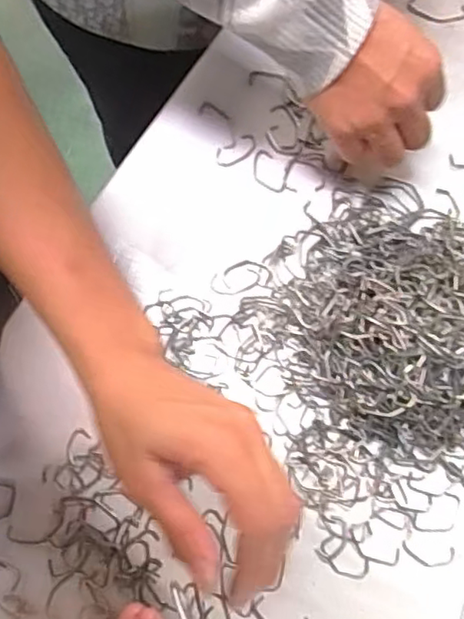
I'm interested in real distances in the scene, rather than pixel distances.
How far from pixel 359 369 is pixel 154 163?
219mm

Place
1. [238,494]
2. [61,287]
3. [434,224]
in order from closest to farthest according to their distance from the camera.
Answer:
[238,494] < [61,287] < [434,224]

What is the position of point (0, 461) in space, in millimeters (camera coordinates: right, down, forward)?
(-163, 107, 409)

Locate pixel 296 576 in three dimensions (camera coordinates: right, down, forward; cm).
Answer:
(4.4, 18.3, 39.8)

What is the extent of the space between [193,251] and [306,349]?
0.366 feet

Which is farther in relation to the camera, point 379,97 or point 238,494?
point 379,97

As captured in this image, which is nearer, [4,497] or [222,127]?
[4,497]

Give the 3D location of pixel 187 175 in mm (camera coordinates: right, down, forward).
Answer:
(-35, -100, 474)

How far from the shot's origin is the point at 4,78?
293mm

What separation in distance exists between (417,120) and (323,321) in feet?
0.466

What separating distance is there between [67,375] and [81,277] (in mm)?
158

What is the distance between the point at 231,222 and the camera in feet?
1.531

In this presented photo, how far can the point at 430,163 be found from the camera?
48.2 centimetres

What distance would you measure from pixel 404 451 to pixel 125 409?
231mm

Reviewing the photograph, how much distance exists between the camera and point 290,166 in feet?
1.583

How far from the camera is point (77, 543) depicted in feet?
1.305

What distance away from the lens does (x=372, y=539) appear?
40.5cm

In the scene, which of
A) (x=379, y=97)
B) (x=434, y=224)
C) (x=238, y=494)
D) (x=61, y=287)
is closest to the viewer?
(x=238, y=494)

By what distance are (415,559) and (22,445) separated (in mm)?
283

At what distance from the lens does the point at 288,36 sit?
36.7cm

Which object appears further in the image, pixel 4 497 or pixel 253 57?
pixel 253 57

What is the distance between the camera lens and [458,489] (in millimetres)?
417

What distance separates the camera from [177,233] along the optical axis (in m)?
0.462
